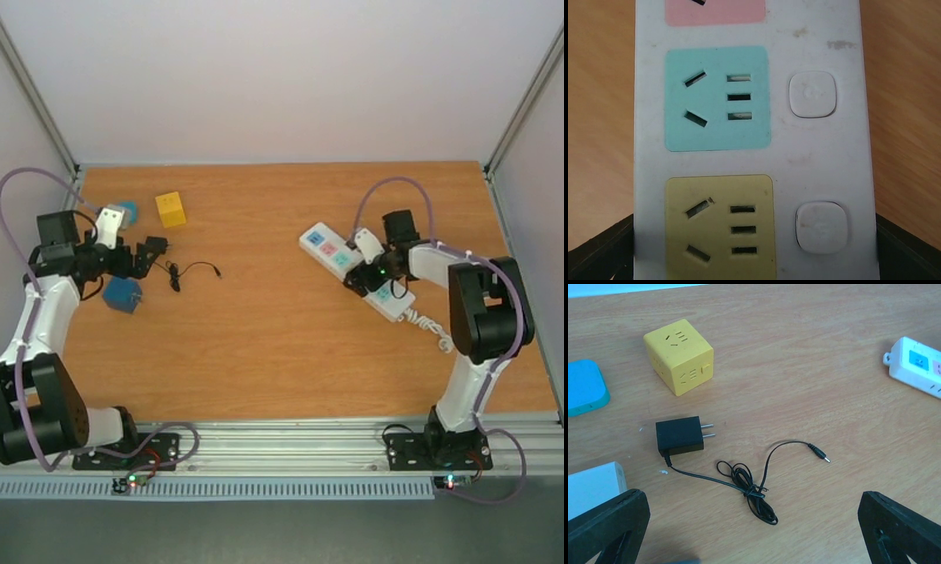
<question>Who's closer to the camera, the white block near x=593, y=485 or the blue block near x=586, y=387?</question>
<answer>white block</answer>
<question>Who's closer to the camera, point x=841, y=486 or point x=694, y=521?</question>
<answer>point x=694, y=521</answer>
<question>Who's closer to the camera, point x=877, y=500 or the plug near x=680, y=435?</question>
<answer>point x=877, y=500</answer>
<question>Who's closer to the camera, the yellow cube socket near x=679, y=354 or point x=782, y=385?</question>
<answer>yellow cube socket near x=679, y=354</answer>
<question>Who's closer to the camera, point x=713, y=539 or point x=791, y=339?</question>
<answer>point x=713, y=539</answer>
